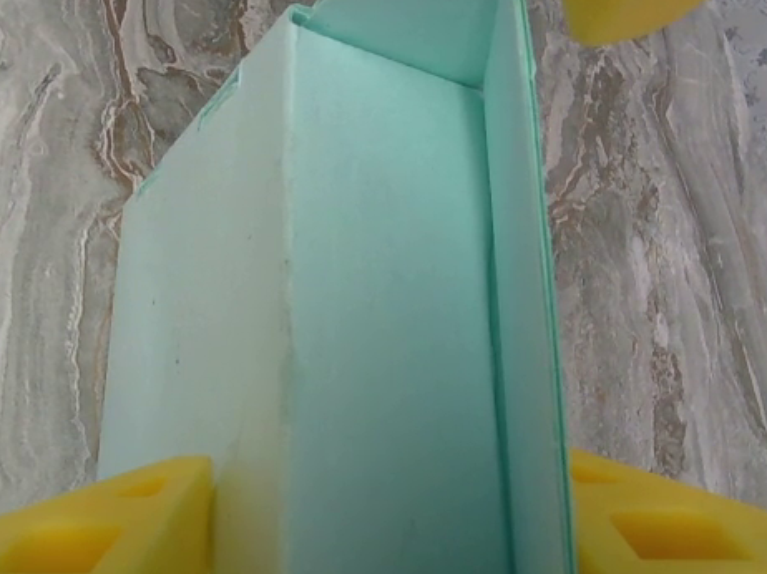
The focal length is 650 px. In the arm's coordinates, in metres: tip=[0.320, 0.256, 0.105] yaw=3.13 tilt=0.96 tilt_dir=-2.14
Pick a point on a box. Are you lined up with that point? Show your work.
Box: at (354, 334)
Where the gripper would land if lowered vertically: (363, 479)
Offset right in the image ≈ -0.012 m
Offset up in the image ≈ 0.018 m
Image right, in the arm's axes = (cos(yaw), sin(yaw)) = (cos(3.13), sin(3.13)) = (-1.000, 0.012)
Image up, in the arm's axes = (-sin(yaw), cos(yaw)) = (-0.012, -1.000)
Move = offset right × image right + offset up × image up = -0.012 × (-1.000, 0.012) + 0.018 × (-0.012, -1.000) = (0.012, -0.018) m
New position = tip + move = (0.320, 0.256) + (0.012, -0.018) = (0.332, 0.238) m
Distance to move = √(0.012² + (-0.018)²) = 0.022 m
Lined up (within 0.02 m)? 0.022 ≥ 0.02, so no
